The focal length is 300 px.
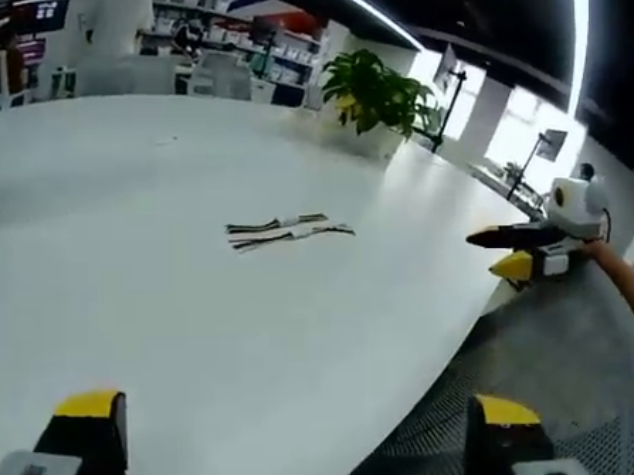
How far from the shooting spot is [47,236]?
21.5cm

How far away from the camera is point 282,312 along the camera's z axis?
251mm

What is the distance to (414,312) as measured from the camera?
1.024ft

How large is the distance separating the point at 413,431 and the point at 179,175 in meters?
0.434

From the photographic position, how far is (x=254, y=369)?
193mm

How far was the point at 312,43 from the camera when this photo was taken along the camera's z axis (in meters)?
5.056

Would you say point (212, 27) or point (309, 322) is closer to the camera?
point (309, 322)

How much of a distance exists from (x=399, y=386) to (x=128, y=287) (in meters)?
0.240

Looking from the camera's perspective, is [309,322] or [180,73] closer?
[309,322]

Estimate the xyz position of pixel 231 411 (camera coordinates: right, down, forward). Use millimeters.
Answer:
(-53, 108, 159)

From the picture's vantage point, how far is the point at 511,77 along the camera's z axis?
3823 millimetres

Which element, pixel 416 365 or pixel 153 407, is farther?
pixel 416 365

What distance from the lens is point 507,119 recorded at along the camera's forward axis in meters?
4.074

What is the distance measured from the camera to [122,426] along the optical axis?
7.5 cm

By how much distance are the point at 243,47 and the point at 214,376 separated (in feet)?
17.521

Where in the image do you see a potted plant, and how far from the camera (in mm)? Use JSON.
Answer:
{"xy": [376, 94], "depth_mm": 783}

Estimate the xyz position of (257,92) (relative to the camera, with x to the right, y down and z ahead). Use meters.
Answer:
(-0.627, -1.585, 2.955)

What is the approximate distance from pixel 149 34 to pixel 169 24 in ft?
1.262
